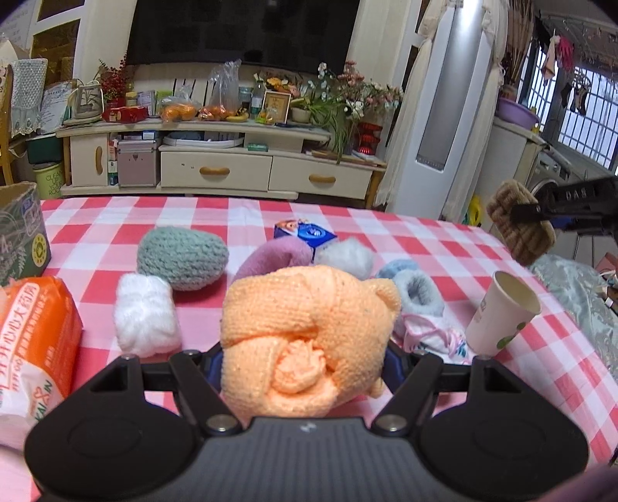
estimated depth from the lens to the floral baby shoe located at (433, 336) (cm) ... 21.0
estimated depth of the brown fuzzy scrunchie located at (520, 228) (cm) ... 23.2
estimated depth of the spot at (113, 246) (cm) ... 30.2
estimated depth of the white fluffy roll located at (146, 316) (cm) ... 18.0
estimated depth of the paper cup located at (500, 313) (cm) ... 24.3
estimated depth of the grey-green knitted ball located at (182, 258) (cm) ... 23.4
